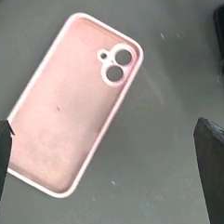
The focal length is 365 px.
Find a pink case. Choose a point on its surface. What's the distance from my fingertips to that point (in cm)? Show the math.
Where the fingertips would meet: at (100, 129), depth ≈ 14.9 cm
Pink case: at (75, 105), depth ≈ 31.8 cm
Forward = object depth - fingertip depth = 31.8 - 14.9 = 16.9 cm
Right of the fingertips ≈ -2.1 cm
Down from the fingertips ≈ 0.1 cm
Distance = √(forward² + right² + down²) = √(16.9² + (-2.1)² + 0.1²) = 17.0 cm
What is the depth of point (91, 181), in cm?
30.8
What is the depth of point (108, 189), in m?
0.31
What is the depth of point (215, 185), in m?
0.12
